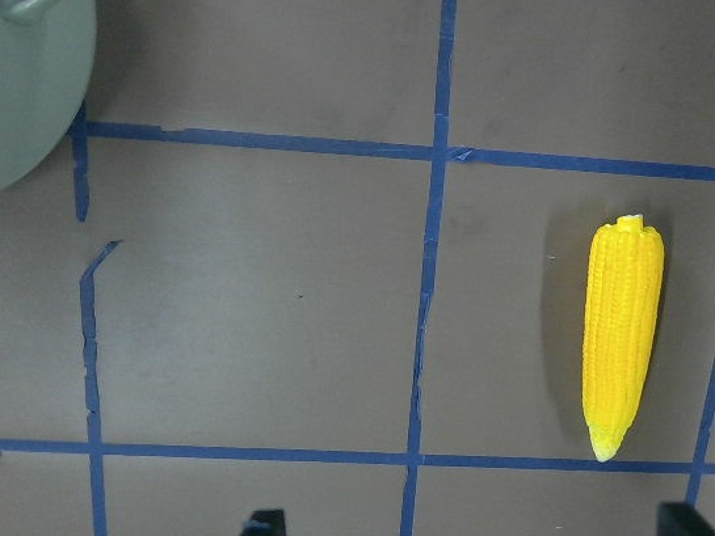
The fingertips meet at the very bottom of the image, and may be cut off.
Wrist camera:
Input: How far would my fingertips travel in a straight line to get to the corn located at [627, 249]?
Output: ~30 centimetres
